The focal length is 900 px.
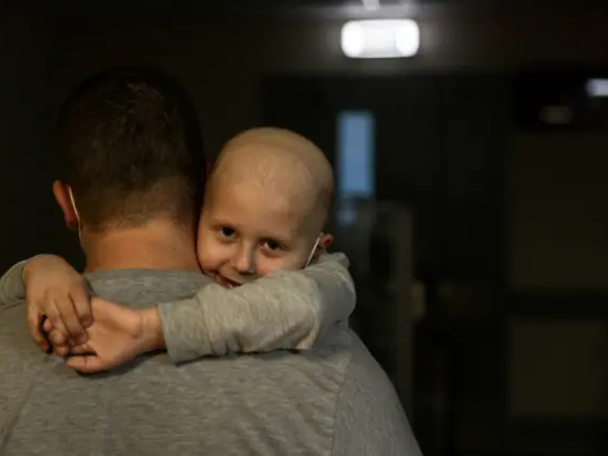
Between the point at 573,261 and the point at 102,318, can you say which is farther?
the point at 573,261

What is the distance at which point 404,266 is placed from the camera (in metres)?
3.15

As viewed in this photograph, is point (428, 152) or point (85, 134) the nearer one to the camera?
point (85, 134)

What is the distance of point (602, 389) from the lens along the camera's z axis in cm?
329

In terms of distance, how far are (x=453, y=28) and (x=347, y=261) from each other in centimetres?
247

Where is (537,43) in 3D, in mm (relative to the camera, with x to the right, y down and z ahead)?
(847, -669, 3263)

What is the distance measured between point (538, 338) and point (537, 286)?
20cm

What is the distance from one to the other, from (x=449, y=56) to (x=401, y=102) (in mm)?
241

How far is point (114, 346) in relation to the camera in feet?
2.39

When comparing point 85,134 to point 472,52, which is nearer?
point 85,134

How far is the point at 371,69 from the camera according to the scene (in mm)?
3306

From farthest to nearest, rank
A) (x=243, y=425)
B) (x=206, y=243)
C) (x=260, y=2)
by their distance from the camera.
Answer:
(x=260, y=2)
(x=206, y=243)
(x=243, y=425)

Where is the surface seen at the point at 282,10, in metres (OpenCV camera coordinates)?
(-0.08, -0.78, 3.20)

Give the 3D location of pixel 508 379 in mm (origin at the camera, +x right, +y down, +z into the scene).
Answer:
(750, 554, 3293)

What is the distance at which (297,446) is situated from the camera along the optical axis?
2.41 feet

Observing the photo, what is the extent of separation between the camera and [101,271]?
2.63ft

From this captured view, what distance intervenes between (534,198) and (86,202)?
105 inches

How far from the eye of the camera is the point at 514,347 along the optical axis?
3.30m

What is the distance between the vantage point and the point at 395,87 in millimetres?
3275

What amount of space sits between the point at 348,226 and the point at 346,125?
40cm

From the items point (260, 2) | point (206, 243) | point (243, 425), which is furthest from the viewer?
point (260, 2)

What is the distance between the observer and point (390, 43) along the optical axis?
10.8 feet

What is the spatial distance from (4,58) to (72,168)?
91.5 inches
